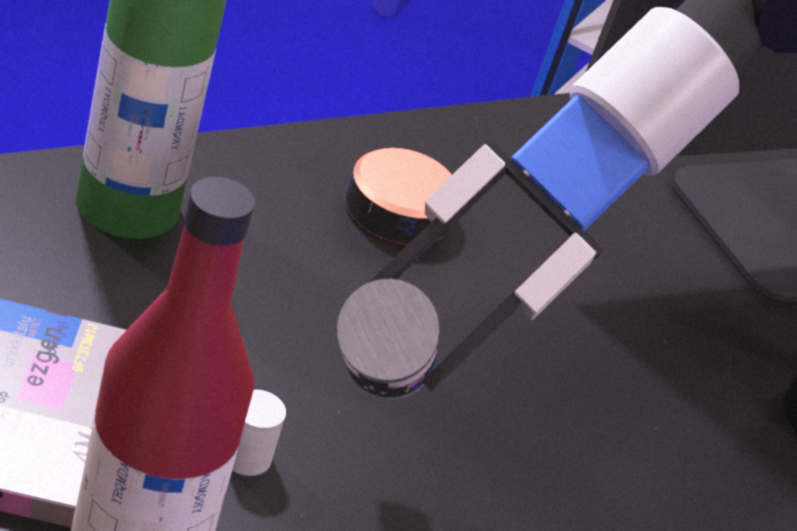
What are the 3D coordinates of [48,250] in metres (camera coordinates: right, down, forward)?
(-0.245, -0.010, 1.176)

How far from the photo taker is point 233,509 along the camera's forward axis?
103.7 centimetres

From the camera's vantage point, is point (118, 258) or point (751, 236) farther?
point (751, 236)

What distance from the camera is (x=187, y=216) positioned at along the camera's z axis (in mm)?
777

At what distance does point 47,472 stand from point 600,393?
16.29 inches

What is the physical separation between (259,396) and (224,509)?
7.4 centimetres

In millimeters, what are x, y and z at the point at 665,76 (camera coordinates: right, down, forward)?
(156, -110, 982)

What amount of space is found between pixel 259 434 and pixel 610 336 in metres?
0.337

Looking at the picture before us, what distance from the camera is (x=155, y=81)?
3.689ft

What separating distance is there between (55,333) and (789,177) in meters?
0.704

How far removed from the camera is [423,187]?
128.9cm

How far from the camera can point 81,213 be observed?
3.985ft

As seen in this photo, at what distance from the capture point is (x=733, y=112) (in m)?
1.293

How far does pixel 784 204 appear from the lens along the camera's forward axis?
144.9 cm

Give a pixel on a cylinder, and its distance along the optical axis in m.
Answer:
(260, 434), 1.038 m

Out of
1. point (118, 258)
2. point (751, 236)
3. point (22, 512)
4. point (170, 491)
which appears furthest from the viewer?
point (751, 236)

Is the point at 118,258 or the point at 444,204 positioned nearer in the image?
the point at 444,204

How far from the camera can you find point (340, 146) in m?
1.364
